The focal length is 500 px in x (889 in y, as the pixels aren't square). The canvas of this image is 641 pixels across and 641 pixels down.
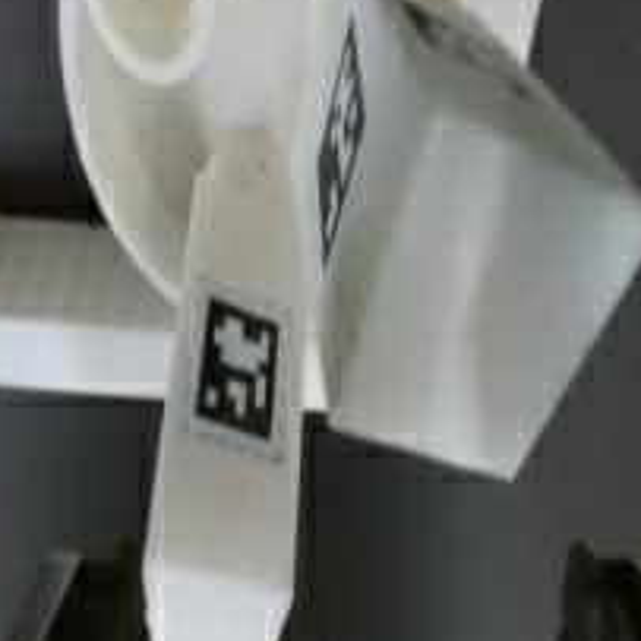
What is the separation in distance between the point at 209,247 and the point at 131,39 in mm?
37

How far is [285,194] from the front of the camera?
0.531 ft

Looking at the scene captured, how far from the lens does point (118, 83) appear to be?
152 millimetres

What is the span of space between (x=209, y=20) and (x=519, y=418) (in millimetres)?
97

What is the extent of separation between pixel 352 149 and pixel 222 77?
8.5 centimetres

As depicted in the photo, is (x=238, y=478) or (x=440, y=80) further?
(x=238, y=478)

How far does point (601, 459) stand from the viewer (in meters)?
0.26

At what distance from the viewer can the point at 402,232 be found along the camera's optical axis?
67mm

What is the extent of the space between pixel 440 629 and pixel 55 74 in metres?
0.29

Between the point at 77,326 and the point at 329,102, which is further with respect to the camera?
the point at 77,326

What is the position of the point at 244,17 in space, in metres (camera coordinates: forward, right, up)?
(0.151, -0.023, 0.052)

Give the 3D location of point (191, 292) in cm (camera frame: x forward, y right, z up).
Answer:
(13.6, -3.5, 0.4)

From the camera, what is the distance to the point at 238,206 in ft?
0.49

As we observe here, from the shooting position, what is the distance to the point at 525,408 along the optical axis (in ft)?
0.27

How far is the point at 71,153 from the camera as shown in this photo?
0.589ft

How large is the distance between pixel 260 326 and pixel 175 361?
2.4cm

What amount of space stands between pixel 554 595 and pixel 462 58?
11.54 inches

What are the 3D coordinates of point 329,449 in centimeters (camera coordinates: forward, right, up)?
(25.3, 0.5, -3.7)

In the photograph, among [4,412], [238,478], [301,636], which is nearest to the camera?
[238,478]

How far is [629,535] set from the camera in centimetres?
28.5

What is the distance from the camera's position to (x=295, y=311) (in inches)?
5.75

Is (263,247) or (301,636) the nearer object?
(263,247)

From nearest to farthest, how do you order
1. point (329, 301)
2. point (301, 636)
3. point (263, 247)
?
point (329, 301)
point (263, 247)
point (301, 636)
